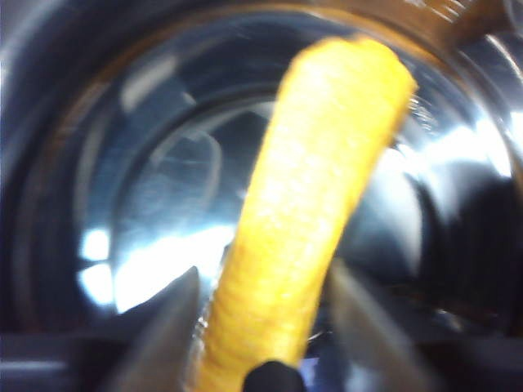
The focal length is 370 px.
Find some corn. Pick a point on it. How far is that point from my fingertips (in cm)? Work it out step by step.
Where the fingertips would meet: at (267, 266), depth ≈ 13.4 cm
Corn: at (310, 212), depth ≈ 10.6 cm
Forward = object depth - fingertip depth = 10.6 - 13.4 = -2.8 cm
Right of the fingertips ≈ 1.2 cm
Down from the fingertips ≈ -2.1 cm
Total distance = √(forward² + right² + down²) = √((-2.8)² + 1.2² + (-2.1)²) = 3.7 cm
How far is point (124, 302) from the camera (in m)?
0.163
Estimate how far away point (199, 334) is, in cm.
12.0
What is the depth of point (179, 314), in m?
0.107
